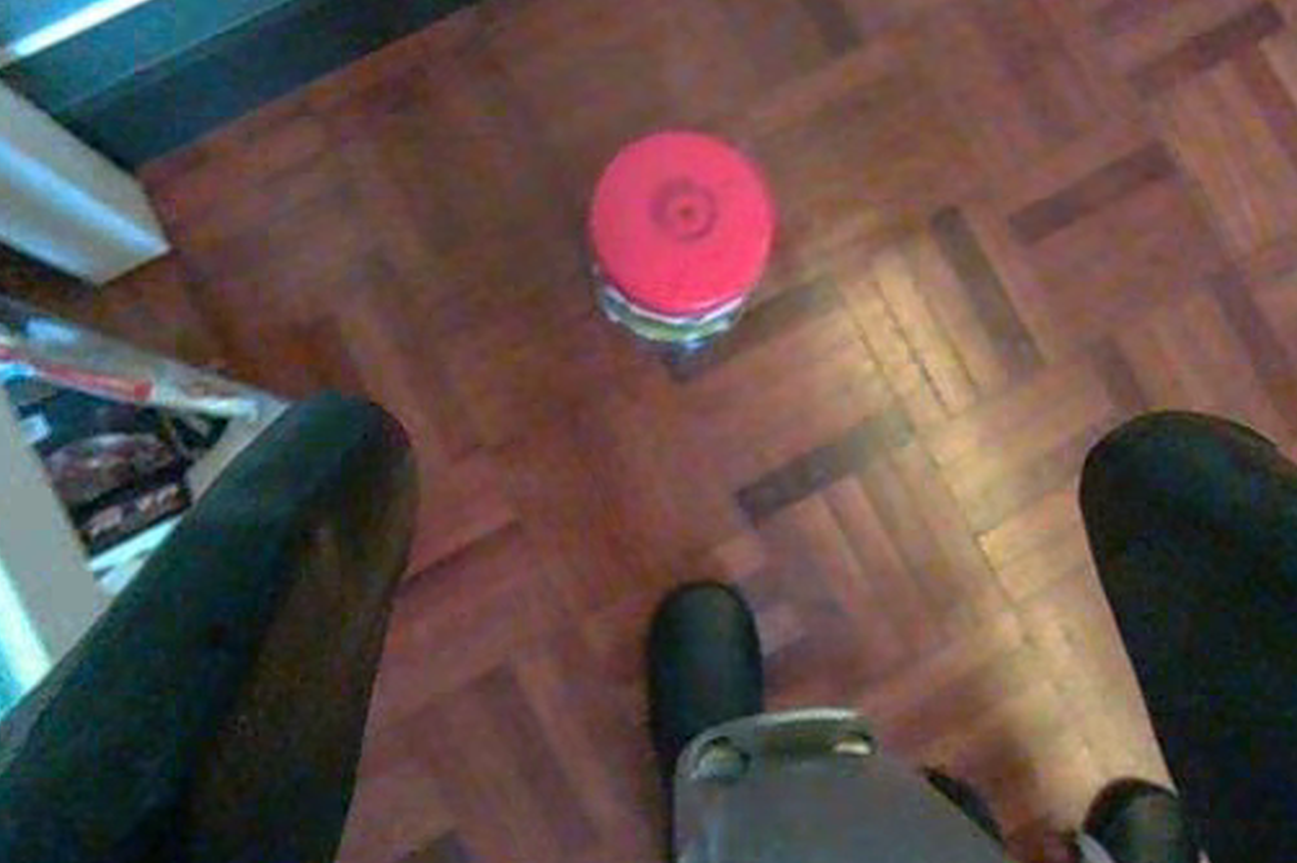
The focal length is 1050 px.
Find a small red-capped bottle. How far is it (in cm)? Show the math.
Position in the image: (683, 236)
Edge pixels: (587, 216), (768, 261)
Span in pixels = √((768 - 587)² + (261 - 216)²) = 187 px
True span ≈ 10.1 cm
Distance = focal length · true span / span in pixels = 1050 · 10.1 / 187 = 56.7 cm
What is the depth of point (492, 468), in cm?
66.4
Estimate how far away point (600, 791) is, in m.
0.66
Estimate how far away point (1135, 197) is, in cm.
70.8
